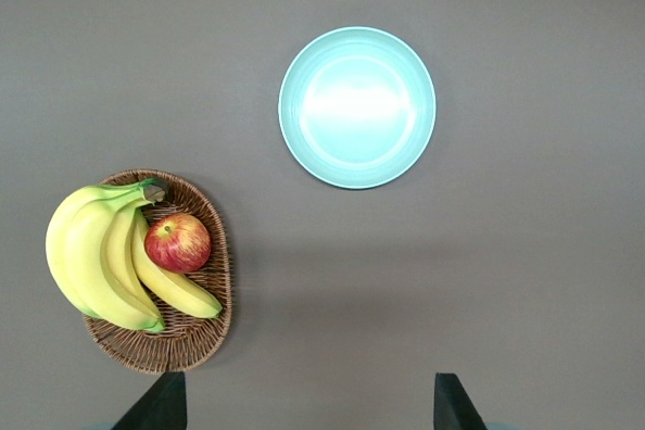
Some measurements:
[request] Left or right of the gripper: the pale mint-green plate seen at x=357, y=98?
[reply] right
[request] Left or right of the gripper: the red-yellow apple?
[reply] left
[request] In the approach direction, what's the distance between the fingertips and the pale mint-green plate? I need it in cm. No need to be exact.
[reply] 39
[request] Give the along-axis distance from the fingertip plane to the red-yellow apple. I need it in cm. No need to be exact.
[reply] 34
